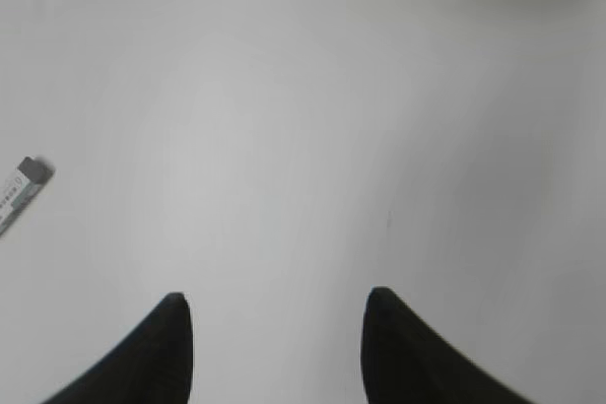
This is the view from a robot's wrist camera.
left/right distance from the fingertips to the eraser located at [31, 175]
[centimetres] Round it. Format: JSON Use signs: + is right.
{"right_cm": -15}
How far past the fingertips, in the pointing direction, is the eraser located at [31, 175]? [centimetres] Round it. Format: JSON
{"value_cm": 19}
